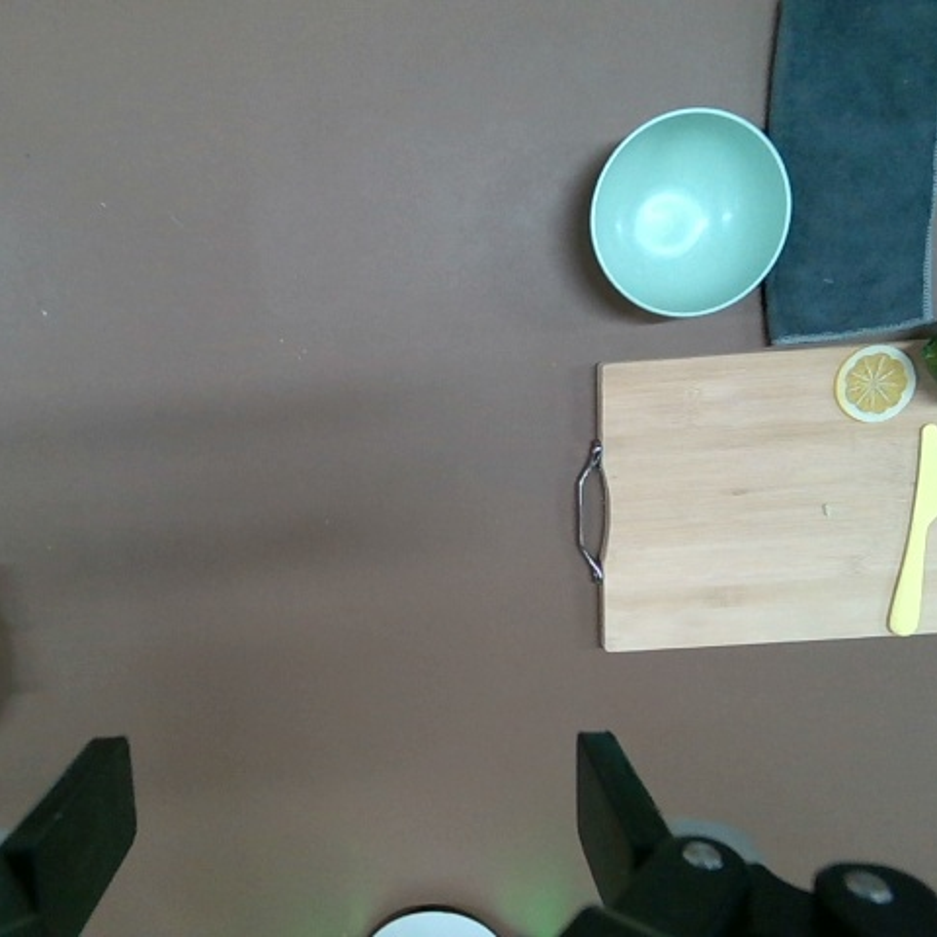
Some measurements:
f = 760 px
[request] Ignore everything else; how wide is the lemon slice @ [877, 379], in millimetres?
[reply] Something like 60 mm.
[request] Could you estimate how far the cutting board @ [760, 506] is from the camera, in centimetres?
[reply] 58.8 cm.
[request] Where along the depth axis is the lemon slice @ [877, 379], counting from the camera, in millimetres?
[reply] Depth: 561 mm.
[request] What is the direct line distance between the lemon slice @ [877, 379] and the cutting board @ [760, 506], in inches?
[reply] My estimate is 4.9 in.
